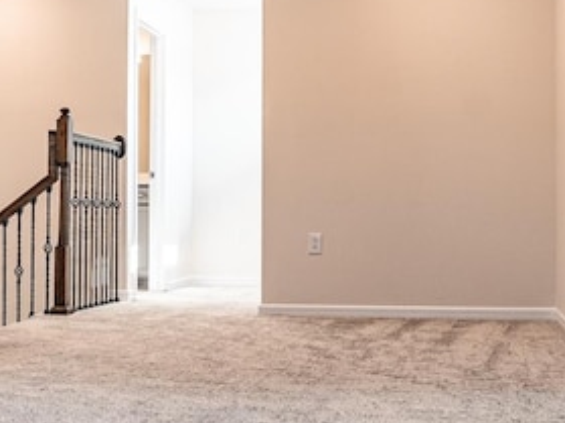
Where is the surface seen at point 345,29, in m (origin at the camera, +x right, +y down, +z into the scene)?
(0.34, -1.00, 5.20)

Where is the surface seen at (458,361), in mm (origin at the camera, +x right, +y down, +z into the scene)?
(636, 542, 3465)

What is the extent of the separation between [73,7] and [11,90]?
27.1 inches

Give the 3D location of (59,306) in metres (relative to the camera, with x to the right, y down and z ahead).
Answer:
(-1.16, 0.50, 4.94)

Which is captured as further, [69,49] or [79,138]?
[69,49]

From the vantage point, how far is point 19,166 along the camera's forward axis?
6212 millimetres

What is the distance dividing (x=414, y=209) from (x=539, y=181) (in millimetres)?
672

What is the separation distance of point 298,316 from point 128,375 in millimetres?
2118

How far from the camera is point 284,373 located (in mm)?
3182

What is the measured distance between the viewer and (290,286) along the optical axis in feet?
17.3

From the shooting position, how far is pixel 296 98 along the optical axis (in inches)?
207

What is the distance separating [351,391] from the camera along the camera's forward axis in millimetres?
2828

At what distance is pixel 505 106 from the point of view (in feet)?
16.7

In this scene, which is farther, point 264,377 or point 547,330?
point 547,330

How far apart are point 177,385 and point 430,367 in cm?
93

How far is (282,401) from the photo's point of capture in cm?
266

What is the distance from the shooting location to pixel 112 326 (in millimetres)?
4487

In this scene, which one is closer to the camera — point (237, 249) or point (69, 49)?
point (69, 49)

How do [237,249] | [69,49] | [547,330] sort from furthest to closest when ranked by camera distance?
[237,249], [69,49], [547,330]

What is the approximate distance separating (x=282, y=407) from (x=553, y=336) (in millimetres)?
2105

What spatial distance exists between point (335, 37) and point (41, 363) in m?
2.65

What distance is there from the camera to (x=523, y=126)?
5081 mm

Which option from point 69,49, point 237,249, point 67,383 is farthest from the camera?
point 237,249
